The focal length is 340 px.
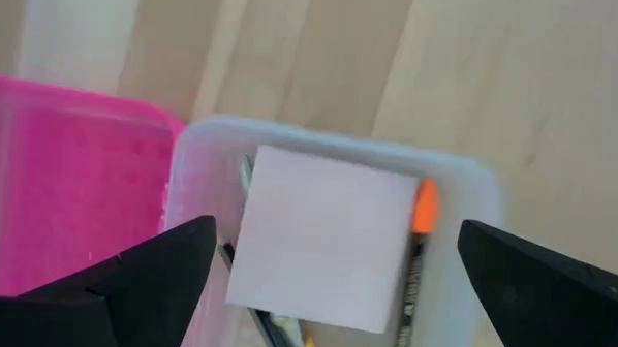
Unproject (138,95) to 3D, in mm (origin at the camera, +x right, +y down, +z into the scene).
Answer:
(-93, -43, 182)

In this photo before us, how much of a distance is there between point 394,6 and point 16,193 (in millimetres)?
236

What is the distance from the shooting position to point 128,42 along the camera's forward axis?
182mm

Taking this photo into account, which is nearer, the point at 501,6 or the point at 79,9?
the point at 501,6

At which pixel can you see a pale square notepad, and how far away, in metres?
(326, 235), 0.156 metres

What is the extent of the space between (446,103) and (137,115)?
159mm

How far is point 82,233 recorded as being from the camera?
0.189 metres

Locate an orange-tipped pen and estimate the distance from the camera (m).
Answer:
(426, 207), 0.152 m

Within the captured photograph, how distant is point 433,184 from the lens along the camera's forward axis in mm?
152

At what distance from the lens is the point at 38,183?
192 millimetres

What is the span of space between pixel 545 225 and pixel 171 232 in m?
0.162

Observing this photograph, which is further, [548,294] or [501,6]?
[501,6]

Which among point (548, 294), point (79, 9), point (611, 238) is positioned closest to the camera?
point (548, 294)

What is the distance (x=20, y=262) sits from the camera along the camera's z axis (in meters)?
0.196

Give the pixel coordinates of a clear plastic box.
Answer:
(469, 176)

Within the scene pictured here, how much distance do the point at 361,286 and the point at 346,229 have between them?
0.091 ft

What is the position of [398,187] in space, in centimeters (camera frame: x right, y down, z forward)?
(4.1, 0.6, 15.5)

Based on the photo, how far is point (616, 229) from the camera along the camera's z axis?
0.495ft

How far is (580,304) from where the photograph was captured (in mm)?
65

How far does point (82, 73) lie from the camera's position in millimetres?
187
